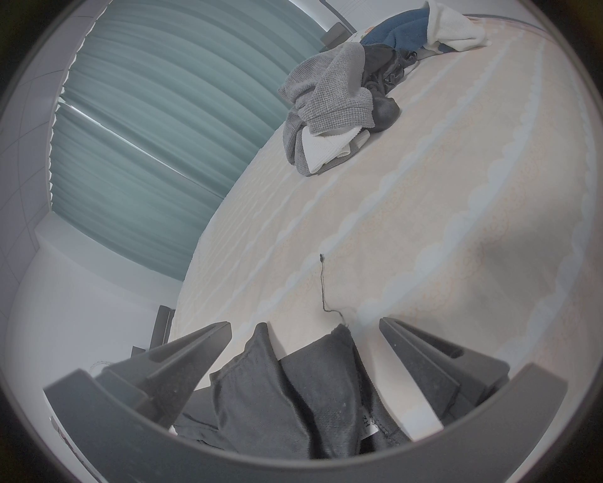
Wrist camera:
pixel [242, 148] distance to camera: 48.3 inches
pixel [313, 128] range from camera: 7.3 inches
camera-to-pixel [223, 252] distance: 17.9 inches
depth at pixel [382, 101]: 6.0 inches
pixel [212, 119] z-depth: 39.7 inches
